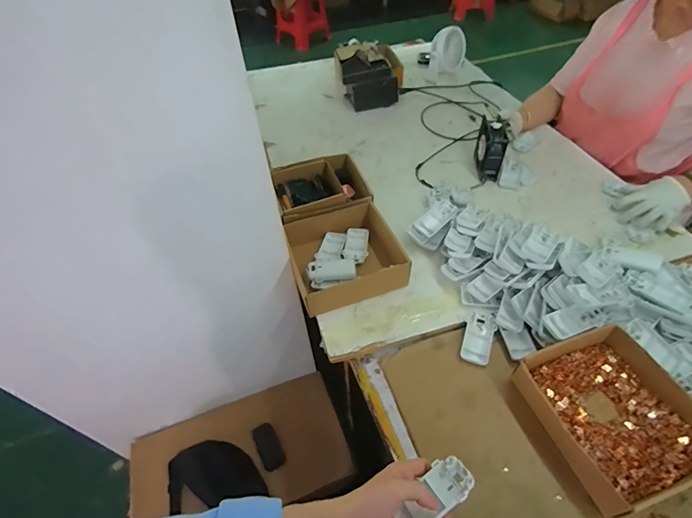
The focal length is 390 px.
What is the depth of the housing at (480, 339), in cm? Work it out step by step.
Edge pixels: (485, 314), (472, 363)
Physical span parallel to the image plane ≈ 9.0 cm
Apparent span = √((485 − 472)² + (363 − 314)²) = 51 px
Depth = focal length × physical span ÷ apparent span = 390 × 9.0 ÷ 51 = 68.8 cm
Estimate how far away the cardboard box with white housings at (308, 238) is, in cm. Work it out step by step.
Edge pixels: (294, 277), (400, 242)
Physical span parallel to the image plane ≈ 22.2 cm
Apparent span = √((400 − 294)² + (277 − 242)²) = 112 px
Depth = focal length × physical span ÷ apparent span = 390 × 22.2 ÷ 112 = 77.3 cm
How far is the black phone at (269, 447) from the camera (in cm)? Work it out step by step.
Edge pixels: (259, 425), (278, 468)
Physical span parallel to the image plane ≈ 11.9 cm
Apparent span = √((278 − 259)² + (468 − 425)²) = 47 px
Depth = focal length × physical span ÷ apparent span = 390 × 11.9 ÷ 47 = 98.7 cm
